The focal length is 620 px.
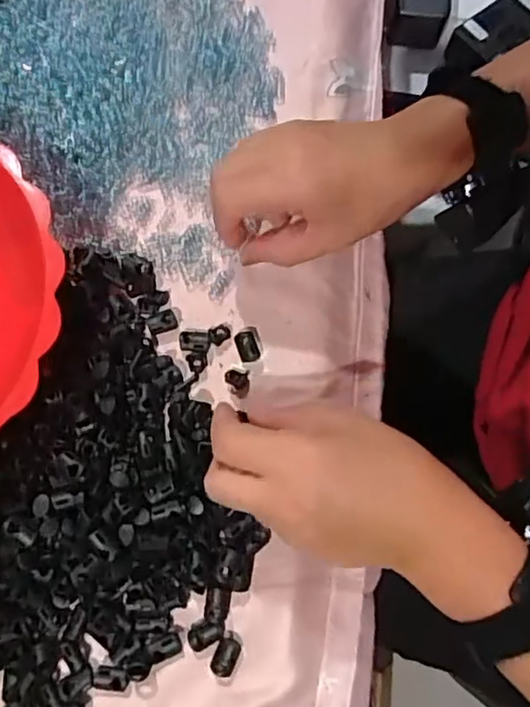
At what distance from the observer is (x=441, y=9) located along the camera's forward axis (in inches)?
23.78

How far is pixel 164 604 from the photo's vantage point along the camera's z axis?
14.45 inches

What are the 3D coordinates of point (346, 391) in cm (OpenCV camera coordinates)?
(5.4, 2.5, 40.9)

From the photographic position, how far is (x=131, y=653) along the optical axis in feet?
1.194

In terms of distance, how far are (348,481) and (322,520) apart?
0.023 metres

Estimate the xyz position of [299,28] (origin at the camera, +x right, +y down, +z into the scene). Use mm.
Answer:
(26, -247, 465)

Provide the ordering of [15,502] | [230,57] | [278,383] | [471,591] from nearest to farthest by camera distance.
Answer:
[471,591] < [15,502] < [278,383] < [230,57]

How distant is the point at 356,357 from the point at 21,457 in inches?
8.84

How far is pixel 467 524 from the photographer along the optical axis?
30.8cm

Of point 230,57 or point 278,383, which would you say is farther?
point 230,57

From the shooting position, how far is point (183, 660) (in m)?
0.370

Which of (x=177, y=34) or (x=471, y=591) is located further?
(x=177, y=34)

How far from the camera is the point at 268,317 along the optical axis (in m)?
0.416

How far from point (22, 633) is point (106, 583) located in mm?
59

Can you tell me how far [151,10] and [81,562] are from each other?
15.85 inches

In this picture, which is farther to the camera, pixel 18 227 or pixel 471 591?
pixel 18 227

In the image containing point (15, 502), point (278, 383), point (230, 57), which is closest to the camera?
point (15, 502)

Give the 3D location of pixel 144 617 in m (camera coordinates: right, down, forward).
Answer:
(-0.072, 0.157, 0.366)

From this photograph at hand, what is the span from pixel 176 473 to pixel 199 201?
7.53 inches

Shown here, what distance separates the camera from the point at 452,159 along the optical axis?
354 millimetres

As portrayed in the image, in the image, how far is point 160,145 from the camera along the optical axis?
44.0 centimetres

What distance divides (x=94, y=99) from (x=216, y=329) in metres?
0.191

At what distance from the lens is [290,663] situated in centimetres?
35.9
